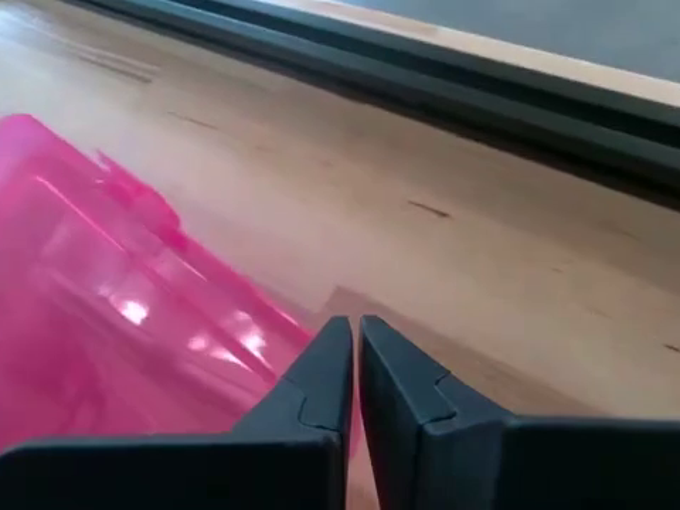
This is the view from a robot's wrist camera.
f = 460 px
* **nearer the camera, point (173, 26) or point (150, 289):** Point (150, 289)
* **point (380, 183) distance from viewpoint:** 0.171 metres
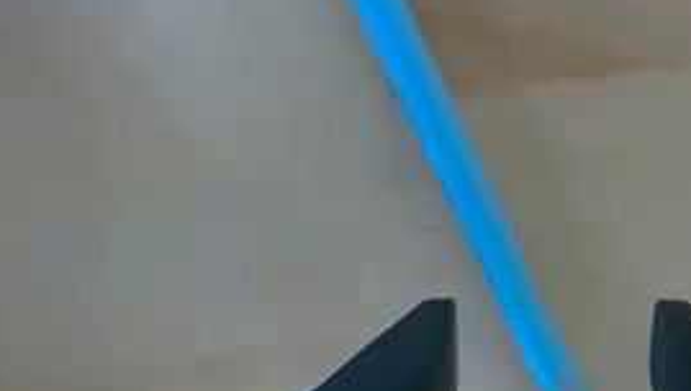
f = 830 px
* **nearer the camera, point (324, 219) or point (512, 6):** Point (512, 6)
* **point (229, 78) distance from viewpoint:** 0.154 metres
